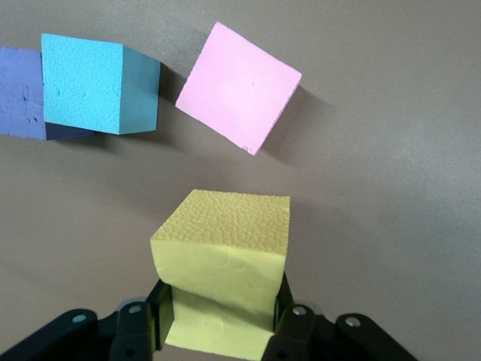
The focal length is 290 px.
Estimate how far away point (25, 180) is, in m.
0.290
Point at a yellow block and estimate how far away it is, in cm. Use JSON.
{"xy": [225, 263], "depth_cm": 12.5}
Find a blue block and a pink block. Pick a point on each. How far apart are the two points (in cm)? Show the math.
Blue block: pixel (98, 86), depth ≈ 19.7 cm
Pink block: pixel (239, 86), depth ≈ 18.7 cm
Difference in the image plane ≈ 9.7 cm
Depth difference = 19.7 - 18.7 = 1.0 cm
Straight-line distance = sqrt(difference in the image plane^2 + depth difference^2) = sqrt(9.7^2 + 1.0^2) = 9.8 cm
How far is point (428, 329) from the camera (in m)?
0.274
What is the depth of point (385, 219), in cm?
25.5
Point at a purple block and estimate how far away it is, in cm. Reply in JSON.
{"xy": [23, 94], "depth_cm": 20.8}
